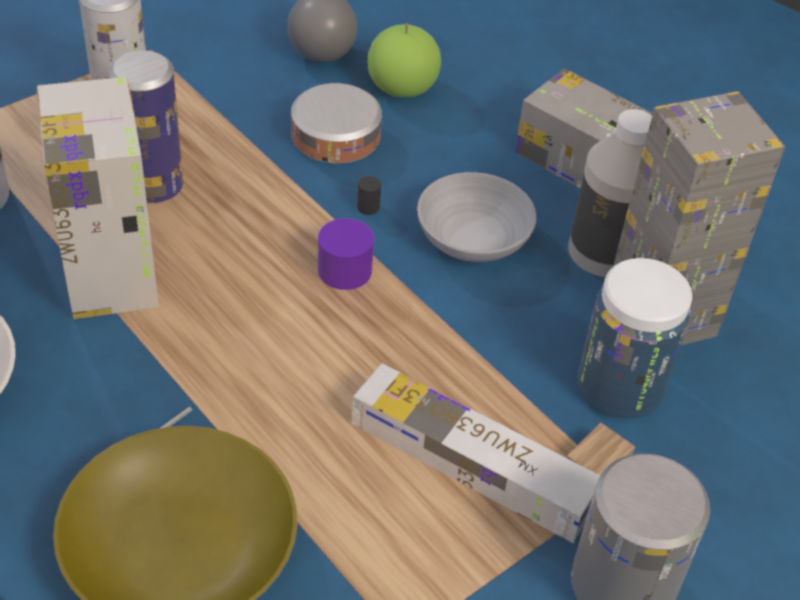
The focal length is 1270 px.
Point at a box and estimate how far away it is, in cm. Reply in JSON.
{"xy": [98, 195], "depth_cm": 95.2}
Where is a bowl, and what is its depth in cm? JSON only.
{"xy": [476, 216], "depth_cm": 114.8}
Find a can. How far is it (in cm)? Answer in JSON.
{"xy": [154, 121], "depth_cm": 106.9}
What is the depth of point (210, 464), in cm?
93.4
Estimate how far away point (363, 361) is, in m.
1.027
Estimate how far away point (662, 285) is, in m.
0.941
